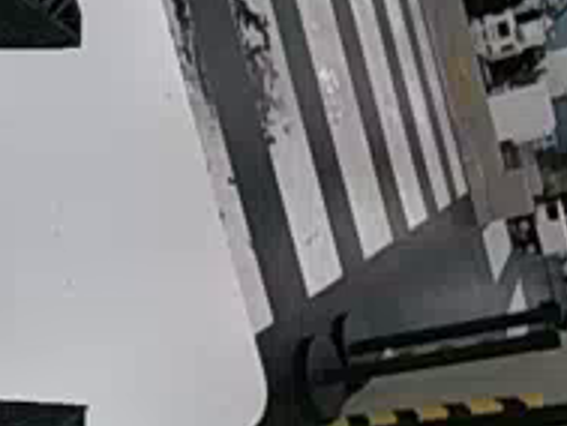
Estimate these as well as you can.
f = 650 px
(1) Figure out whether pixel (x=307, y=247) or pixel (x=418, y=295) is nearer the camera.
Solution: Pixel (x=307, y=247)
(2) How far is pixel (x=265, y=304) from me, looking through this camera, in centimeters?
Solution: Roughly 226 cm
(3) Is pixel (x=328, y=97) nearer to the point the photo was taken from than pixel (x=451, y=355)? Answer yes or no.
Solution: No
